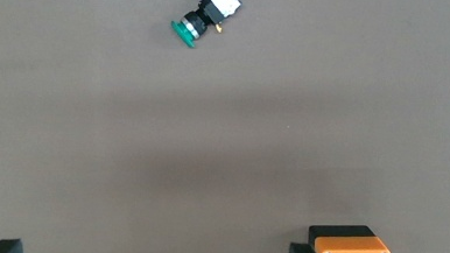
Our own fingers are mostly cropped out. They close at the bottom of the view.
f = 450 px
[request] How far from the tips of my gripper is the green cap? Use centimetres.
[reply] 36.9
